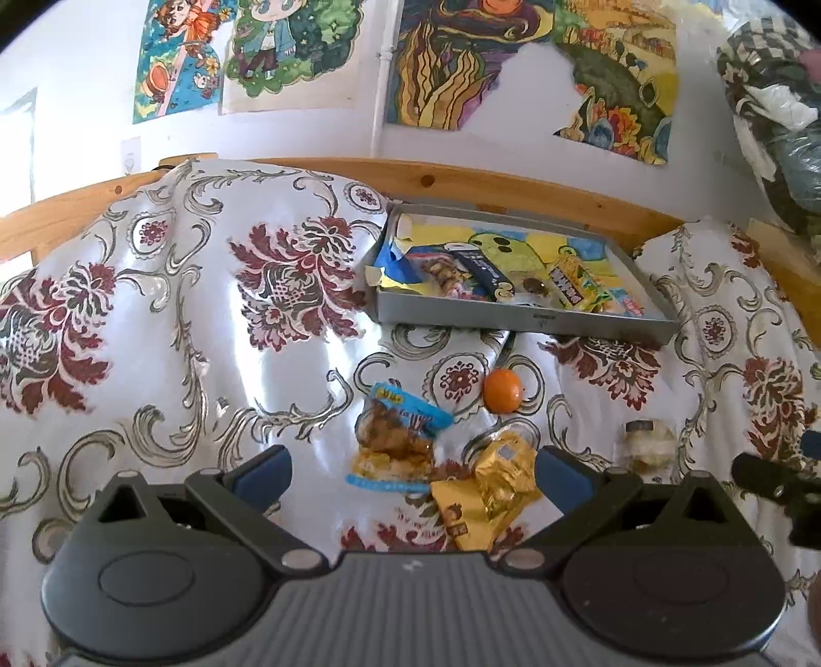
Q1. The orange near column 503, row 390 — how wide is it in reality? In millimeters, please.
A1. about 33 mm

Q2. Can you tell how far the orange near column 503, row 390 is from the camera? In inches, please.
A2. about 11.8 in

